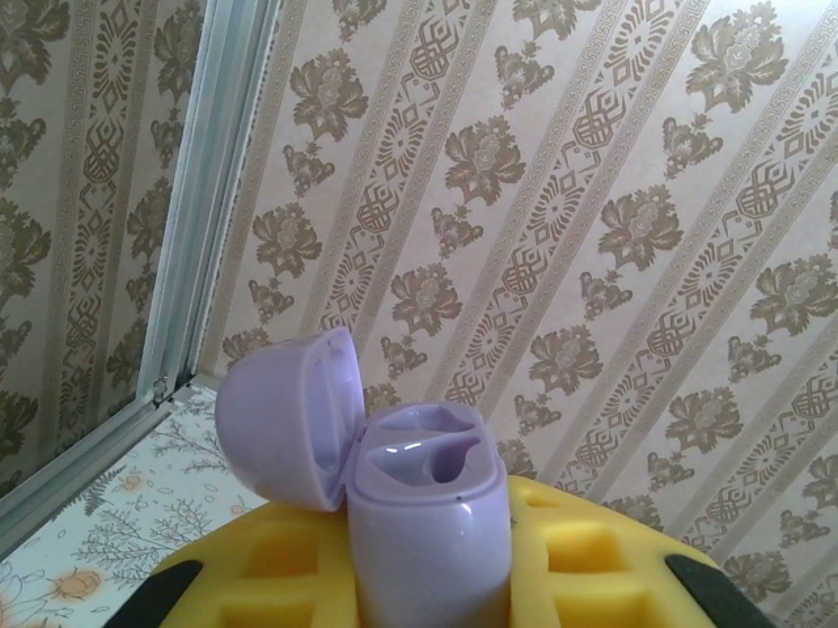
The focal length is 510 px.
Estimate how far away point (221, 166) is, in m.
0.445
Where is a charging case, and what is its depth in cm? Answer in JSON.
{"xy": [426, 517], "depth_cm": 5.6}
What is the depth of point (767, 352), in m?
0.441
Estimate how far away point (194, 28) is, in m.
0.374
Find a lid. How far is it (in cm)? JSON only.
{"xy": [288, 416], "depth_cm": 6.5}
